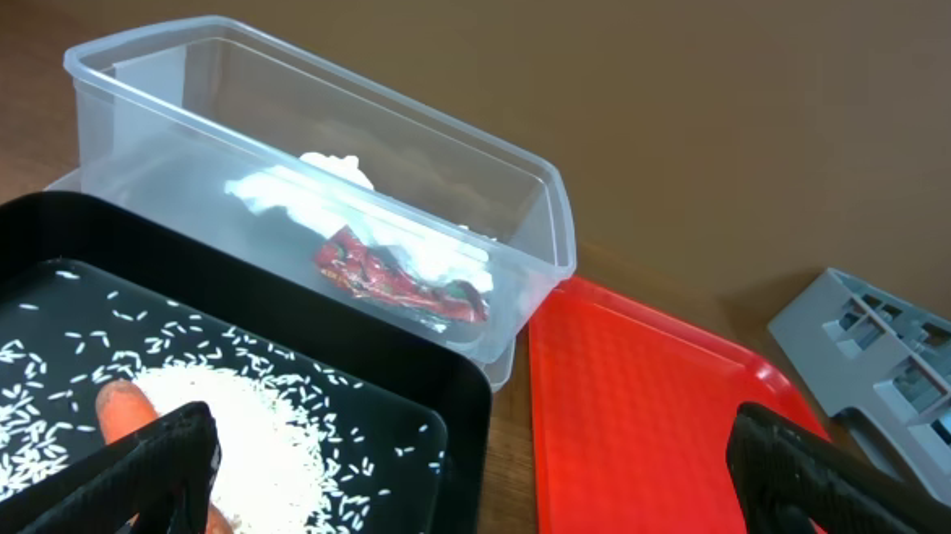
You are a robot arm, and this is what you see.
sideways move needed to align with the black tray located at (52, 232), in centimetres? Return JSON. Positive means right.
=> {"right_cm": -23.5}
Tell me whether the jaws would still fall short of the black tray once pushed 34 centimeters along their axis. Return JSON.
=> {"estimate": false}
